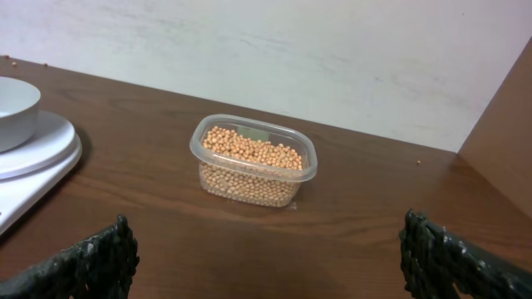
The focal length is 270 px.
Query: Tell me how far into the scene the bowl at pixel (x=19, y=92) sits, measured from the camera. Answer in a sentence.
Result: Measured from the camera, the bowl at pixel (x=19, y=92) is 0.305 meters away.
Query: If I want the fingers aimed exactly at the bowl at pixel (x=19, y=92), how do I shift them without going forward? Answer in a sentence.
Result: In the wrist camera view, aligning the jaws with the bowl at pixel (x=19, y=92) takes a move of 0.280 meters left and 0.002 meters up.
Query: Is the white scale at pixel (x=41, y=160) positioned to the left or right of the gripper in this frame? Answer in a sentence.
Result: From the hand's current position, the white scale at pixel (x=41, y=160) is to the left.
Query: how much further does the gripper need to advance to be level with the white scale at pixel (x=41, y=160)
Answer in a sentence.
Result: Depth-wise, along the approach, the white scale at pixel (x=41, y=160) lies in front of the fingers by 0.175 meters.
